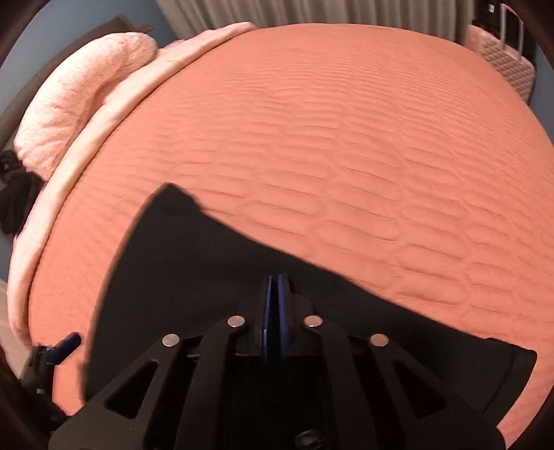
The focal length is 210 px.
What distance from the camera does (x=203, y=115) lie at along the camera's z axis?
0.315 metres

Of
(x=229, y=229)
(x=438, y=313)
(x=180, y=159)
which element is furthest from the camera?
(x=180, y=159)

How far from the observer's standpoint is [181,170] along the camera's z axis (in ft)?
0.836

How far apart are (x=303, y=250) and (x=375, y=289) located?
6.5cm

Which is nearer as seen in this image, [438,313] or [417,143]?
[438,313]

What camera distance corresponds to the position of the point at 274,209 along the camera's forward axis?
0.192m

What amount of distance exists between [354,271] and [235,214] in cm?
11.8

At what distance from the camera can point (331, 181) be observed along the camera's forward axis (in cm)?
19.2

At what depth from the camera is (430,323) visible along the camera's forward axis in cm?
10.8

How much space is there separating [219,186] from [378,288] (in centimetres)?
18.4

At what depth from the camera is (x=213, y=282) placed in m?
0.160

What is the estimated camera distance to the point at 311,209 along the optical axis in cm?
18.3

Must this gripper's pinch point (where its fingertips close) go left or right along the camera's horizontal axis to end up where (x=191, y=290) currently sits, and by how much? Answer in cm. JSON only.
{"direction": "left", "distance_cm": 7.1}

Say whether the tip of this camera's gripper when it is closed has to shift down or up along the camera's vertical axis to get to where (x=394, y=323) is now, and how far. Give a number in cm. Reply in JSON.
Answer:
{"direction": "down", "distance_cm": 2.9}

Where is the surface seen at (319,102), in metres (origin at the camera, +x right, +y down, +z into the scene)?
(0.061, -0.173, 0.257)

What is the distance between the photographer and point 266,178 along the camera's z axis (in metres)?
0.212

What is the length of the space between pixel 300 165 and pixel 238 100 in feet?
0.655

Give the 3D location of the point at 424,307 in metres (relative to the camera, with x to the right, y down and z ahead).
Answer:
(0.110, 0.061, 0.122)

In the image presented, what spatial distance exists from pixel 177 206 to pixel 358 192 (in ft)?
0.618

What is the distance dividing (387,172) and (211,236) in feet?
0.579

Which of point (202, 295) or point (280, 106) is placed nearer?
point (202, 295)

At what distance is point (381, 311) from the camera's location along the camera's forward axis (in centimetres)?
12.3

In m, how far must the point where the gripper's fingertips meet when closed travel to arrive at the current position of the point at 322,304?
0.035

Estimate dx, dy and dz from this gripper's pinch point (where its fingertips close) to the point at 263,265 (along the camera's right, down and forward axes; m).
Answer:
(-0.010, -0.007, 0.027)

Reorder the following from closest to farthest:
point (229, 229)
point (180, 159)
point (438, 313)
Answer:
point (438, 313) < point (229, 229) < point (180, 159)

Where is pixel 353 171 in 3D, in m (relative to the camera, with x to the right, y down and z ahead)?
(0.075, -0.053, 0.192)

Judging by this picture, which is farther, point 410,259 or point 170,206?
point 170,206
